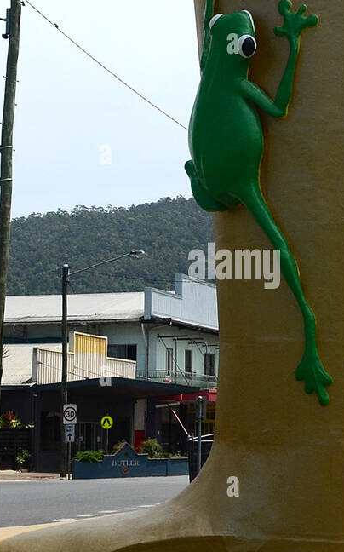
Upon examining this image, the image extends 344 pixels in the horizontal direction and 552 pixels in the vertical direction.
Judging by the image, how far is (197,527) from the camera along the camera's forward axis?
1204 cm

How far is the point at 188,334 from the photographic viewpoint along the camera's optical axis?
6630cm

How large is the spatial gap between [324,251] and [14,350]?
4543 centimetres

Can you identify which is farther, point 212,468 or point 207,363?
point 207,363

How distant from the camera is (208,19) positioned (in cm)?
1269

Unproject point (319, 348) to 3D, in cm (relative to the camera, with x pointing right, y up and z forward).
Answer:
(140, -69, 1170)

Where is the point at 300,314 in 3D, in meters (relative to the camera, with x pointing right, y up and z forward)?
(1.23, -0.37, 11.78)

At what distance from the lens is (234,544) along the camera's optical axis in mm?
11840

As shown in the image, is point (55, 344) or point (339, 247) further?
point (55, 344)

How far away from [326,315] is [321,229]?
826 millimetres

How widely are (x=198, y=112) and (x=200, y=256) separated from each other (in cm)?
1022

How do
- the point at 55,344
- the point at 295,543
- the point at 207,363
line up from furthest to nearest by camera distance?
the point at 207,363, the point at 55,344, the point at 295,543

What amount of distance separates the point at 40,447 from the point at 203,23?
1513 inches

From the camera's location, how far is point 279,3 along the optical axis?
1208cm

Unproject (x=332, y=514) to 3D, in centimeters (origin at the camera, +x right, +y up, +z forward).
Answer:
(151, -225, 1151)

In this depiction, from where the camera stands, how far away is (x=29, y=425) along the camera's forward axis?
162 feet

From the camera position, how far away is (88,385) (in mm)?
48260

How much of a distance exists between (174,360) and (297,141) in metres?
52.0

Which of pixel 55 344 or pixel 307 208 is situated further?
pixel 55 344

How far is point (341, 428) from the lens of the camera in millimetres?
11583

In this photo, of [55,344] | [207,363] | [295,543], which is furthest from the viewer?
[207,363]

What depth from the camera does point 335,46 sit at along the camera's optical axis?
1188 cm

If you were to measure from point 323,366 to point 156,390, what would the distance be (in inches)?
1669
